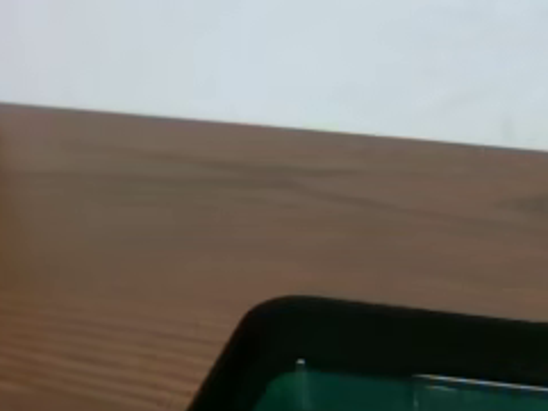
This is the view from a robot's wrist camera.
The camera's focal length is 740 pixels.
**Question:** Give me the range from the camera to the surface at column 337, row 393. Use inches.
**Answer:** 13.6 in.

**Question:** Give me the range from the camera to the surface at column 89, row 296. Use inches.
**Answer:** 17.7 in.

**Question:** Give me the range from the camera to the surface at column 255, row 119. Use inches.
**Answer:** 26.0 in.

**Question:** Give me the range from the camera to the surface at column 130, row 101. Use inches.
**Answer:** 27.4 in.

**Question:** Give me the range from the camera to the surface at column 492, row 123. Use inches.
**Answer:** 22.9 in.

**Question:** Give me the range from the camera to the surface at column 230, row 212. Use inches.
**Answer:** 20.8 in.

